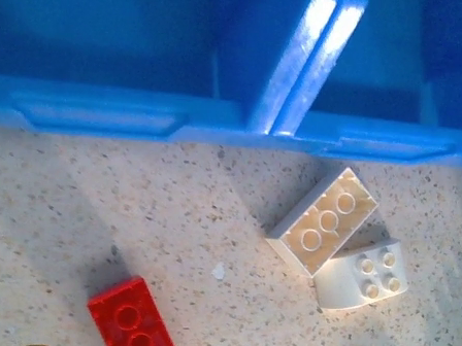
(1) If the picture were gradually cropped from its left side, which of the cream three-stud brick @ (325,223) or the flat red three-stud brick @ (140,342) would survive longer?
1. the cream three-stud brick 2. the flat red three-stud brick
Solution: 1
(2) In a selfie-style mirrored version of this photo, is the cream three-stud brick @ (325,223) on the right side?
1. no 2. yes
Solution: 1
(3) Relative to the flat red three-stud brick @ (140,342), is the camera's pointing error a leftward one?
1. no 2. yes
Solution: 1
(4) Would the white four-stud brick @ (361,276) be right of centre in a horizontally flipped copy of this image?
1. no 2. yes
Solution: 1
